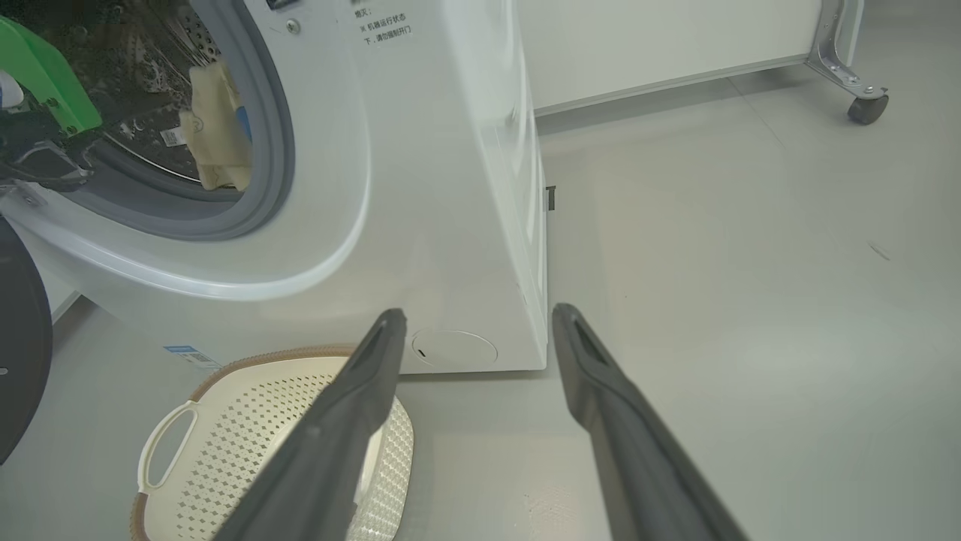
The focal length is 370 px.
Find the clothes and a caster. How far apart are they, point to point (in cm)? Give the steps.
Clothes: pixel (218, 128), depth ≈ 37.6 cm
Caster: pixel (867, 105), depth ≈ 63.6 cm
Gap across the image ≈ 99.0 cm
Depth gap = 63.6 - 37.6 = 26.0 cm
Distance = √(gap across the image² + depth gap²) = √(99.0² + 26.0²) = 102.4 cm
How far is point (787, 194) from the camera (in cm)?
60.0
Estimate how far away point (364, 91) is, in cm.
23.3
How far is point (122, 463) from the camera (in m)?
0.605
